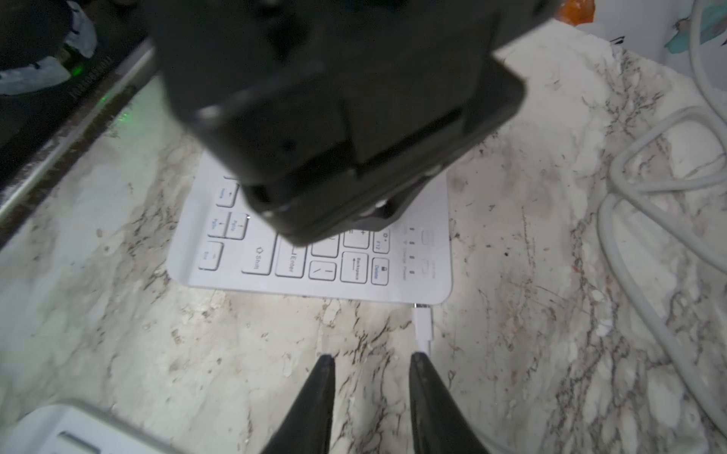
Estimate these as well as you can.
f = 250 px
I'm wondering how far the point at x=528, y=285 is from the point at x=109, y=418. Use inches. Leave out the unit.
8.7
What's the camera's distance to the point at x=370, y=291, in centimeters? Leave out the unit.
14.0
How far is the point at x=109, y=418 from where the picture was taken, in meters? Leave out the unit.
0.109
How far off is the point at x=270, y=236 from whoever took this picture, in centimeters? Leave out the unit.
14.1
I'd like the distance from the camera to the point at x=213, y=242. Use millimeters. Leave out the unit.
136
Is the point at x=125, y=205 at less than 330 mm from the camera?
yes
